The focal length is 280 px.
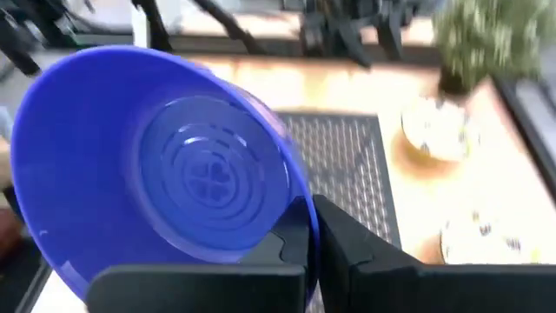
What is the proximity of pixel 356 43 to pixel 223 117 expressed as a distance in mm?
303

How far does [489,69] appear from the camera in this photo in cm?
43.2

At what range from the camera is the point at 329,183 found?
293 mm

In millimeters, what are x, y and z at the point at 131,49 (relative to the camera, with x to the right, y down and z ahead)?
(-48, -35, 90)

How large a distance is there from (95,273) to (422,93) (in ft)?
1.981

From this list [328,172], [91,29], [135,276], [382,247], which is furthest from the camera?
[91,29]

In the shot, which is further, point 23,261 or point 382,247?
point 23,261

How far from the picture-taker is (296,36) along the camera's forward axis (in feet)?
2.154

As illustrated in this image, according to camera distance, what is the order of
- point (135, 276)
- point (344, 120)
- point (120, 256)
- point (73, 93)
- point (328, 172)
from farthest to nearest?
1. point (344, 120)
2. point (328, 172)
3. point (120, 256)
4. point (73, 93)
5. point (135, 276)

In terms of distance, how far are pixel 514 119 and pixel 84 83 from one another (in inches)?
25.81

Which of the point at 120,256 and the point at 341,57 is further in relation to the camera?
the point at 341,57

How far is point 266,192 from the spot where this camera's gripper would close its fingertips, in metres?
0.029

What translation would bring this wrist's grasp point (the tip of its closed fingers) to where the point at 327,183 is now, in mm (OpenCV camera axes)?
(41, 9, 184)

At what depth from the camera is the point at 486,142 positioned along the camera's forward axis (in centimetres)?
48.8

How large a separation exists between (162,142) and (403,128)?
1.348 feet

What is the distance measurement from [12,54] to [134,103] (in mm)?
629

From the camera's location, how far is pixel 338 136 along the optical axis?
327 mm

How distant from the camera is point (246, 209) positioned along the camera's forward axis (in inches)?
5.44

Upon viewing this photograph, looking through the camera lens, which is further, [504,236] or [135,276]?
[504,236]

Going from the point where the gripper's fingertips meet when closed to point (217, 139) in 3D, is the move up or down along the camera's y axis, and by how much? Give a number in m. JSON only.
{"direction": "up", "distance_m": 0.027}

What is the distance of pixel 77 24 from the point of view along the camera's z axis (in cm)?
67.8

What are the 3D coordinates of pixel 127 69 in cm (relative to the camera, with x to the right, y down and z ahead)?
(-6.0, -3.5, 10.9)

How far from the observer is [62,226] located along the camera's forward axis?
0.123 m

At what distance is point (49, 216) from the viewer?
0.120 m

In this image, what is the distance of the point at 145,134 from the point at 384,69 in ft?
1.914

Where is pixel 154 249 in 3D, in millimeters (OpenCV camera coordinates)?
(-65, 48, 145)

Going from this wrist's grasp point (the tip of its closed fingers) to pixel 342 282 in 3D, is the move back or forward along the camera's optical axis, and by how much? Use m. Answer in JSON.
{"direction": "back", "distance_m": 0.045}
